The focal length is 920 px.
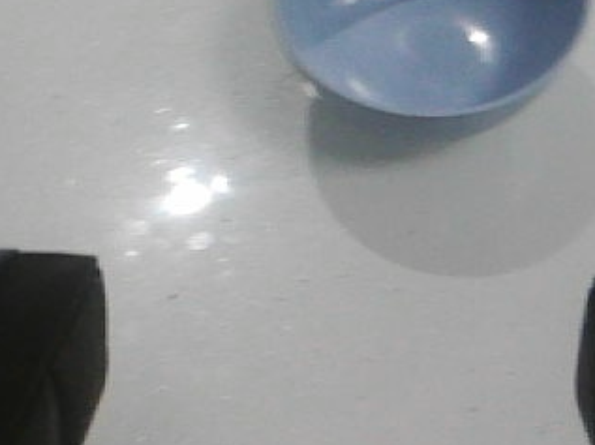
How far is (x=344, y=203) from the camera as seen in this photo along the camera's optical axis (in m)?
0.38

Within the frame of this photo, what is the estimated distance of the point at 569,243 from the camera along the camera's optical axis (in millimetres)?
369

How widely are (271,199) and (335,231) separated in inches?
1.21

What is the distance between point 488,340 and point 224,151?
137 mm

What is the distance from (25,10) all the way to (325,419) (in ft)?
0.80

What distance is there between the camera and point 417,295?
36.3cm

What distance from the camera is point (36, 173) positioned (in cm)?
40.1

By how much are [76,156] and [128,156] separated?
0.02 meters

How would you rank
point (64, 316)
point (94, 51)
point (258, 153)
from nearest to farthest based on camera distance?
point (64, 316) → point (258, 153) → point (94, 51)

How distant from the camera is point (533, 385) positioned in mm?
344

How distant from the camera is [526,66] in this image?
0.39m

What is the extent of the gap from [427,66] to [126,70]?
138 mm

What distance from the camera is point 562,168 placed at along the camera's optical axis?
0.38 m

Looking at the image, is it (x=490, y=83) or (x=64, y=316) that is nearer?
(x=64, y=316)

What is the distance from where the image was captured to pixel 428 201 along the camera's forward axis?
382 mm

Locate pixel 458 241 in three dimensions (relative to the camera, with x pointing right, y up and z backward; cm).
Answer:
(6.5, -0.8, -37.3)

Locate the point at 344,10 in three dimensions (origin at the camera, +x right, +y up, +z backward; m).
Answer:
(0.021, 0.097, -0.416)

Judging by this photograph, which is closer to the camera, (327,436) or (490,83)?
(327,436)

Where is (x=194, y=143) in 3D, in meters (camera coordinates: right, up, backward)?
(-0.045, 0.034, -0.403)

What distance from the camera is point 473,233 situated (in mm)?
373

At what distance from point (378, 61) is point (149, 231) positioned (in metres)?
0.13

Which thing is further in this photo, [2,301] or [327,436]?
[327,436]

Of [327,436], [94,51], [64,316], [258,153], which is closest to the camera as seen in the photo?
[64,316]
